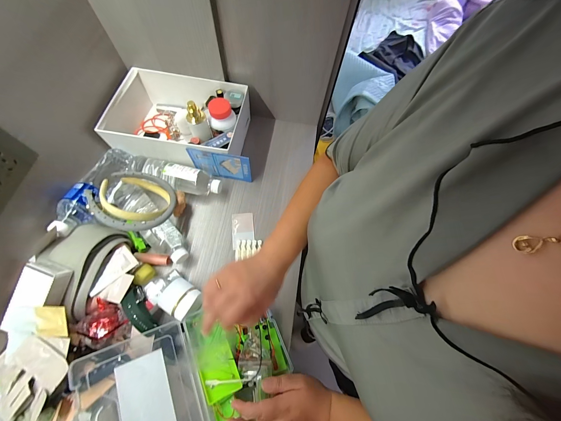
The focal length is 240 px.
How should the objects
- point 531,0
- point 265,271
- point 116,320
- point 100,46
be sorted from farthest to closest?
point 100,46, point 116,320, point 265,271, point 531,0

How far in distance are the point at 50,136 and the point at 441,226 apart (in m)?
0.677

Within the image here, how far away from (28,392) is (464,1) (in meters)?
2.214

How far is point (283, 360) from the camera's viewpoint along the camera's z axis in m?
0.454

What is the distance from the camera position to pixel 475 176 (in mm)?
158

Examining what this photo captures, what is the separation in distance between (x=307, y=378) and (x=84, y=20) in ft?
2.575

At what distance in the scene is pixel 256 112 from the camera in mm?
675

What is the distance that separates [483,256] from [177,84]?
701 millimetres

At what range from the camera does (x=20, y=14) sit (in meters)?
0.398

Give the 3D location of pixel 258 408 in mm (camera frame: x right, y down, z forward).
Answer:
(-31, 280, 335)

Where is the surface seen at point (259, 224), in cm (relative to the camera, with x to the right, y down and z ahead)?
(-5.0, 3.4, 56.3)

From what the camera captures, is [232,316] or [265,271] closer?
[232,316]

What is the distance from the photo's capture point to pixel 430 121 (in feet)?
0.645

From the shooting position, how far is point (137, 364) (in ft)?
1.290

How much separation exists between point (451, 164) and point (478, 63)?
7.6cm

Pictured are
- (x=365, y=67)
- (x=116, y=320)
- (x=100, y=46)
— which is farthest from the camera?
(x=365, y=67)

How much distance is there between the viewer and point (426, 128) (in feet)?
0.652

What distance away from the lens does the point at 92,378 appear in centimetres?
37.8

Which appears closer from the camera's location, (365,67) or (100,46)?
(100,46)

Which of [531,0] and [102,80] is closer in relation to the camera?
[531,0]

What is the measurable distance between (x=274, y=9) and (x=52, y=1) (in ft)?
1.327

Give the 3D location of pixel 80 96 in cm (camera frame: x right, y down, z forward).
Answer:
(-43.4, -24.6, 51.2)

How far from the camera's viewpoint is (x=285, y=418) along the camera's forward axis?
13.43 inches
